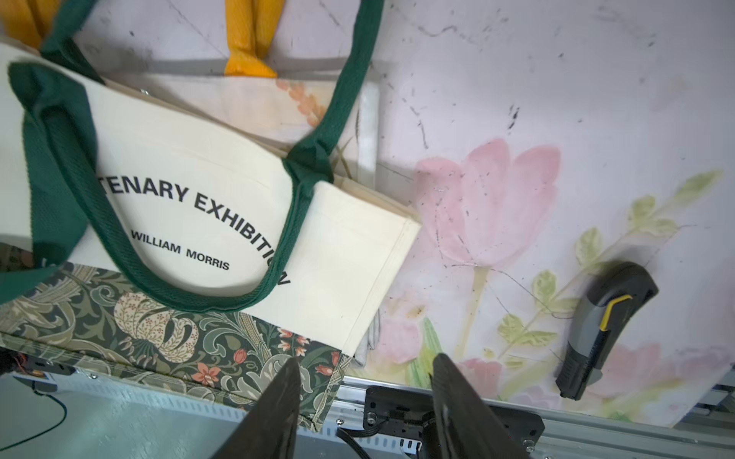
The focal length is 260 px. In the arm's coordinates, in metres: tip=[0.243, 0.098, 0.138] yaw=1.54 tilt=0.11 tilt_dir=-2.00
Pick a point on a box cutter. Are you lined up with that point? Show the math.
Box cutter: pixel (600, 321)
Going straight down, the gripper lands at: (380, 242)
Offset right in the image: about 0.178 m
Offset up in the image: about -0.064 m
Image right, in the arm's axes = (cos(yaw), sin(yaw)) = (cos(1.54), sin(1.54)) = (0.031, 1.000)
Image up, in the arm's axes = (-sin(yaw), cos(yaw)) = (-1.000, 0.031)
Move = offset right * image right + offset up * image up = 0.178 * (0.031, 1.000) + (-0.064) * (-1.000, 0.031) = (0.070, 0.176) m
New position = tip + move = (0.243, 0.098) + (0.070, 0.176) = (0.313, 0.274) m
Length of the move = sqrt(0.070^2 + 0.176^2) = 0.189 m
Lined up (within 0.02 m)? 0.189 >= 0.02, so no
